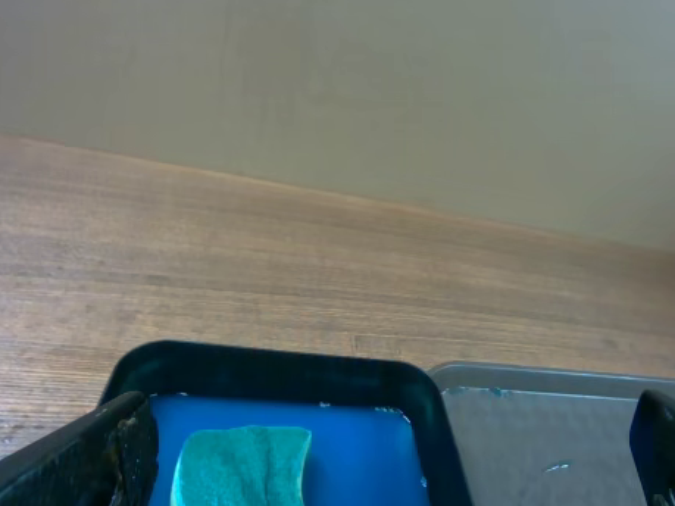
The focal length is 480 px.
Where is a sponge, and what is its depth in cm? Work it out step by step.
Location: (238, 468)
Endpoints: (175, 469), (302, 469)
Size in pixels = 302 − 175 = 127 px
Real size ≈ 5.9 cm
Depth = focal length × real size ÷ size in pixels = 480 × 5.9 ÷ 127 = 22.3 cm
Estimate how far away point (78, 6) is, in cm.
47.2
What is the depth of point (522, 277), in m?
0.56
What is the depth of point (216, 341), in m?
0.34
